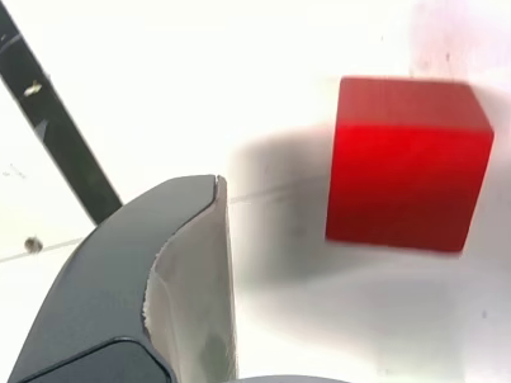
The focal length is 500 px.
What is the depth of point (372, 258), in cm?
19.9
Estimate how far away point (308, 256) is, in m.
0.21
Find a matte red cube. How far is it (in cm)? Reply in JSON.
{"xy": [412, 143], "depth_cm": 13.0}
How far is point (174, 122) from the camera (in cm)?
18.6
